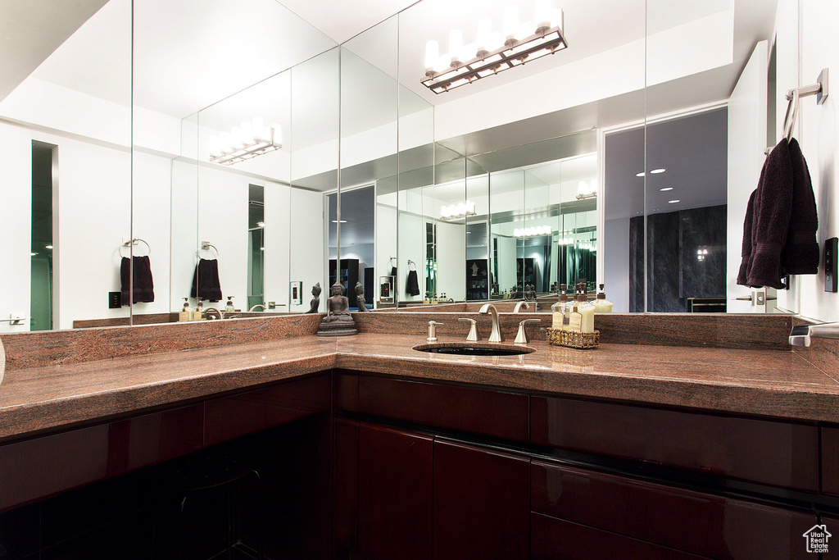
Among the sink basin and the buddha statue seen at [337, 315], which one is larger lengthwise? Larger one: the sink basin.
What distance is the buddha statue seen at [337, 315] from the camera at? Maybe 1.99m.
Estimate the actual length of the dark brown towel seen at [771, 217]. I'd say 0.37m.
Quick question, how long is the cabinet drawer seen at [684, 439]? Roughly 0.60m at its longest.
